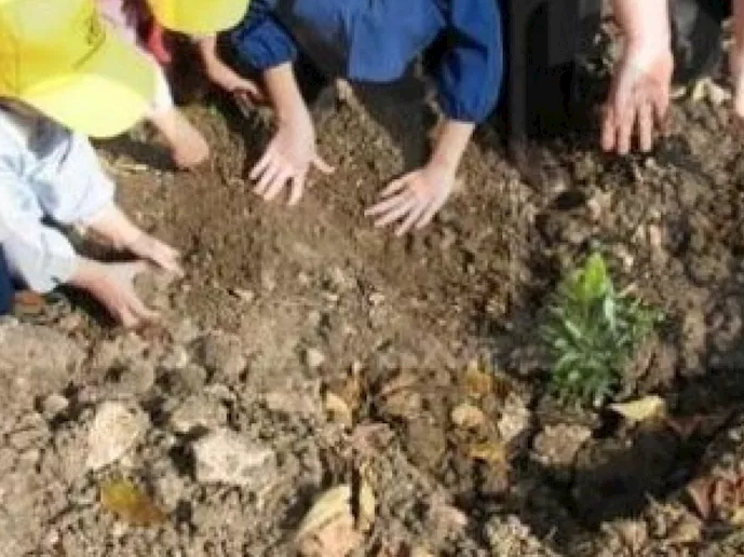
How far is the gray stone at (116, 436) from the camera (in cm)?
296.1
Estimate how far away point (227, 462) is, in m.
2.891
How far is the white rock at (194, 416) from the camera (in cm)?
300.8
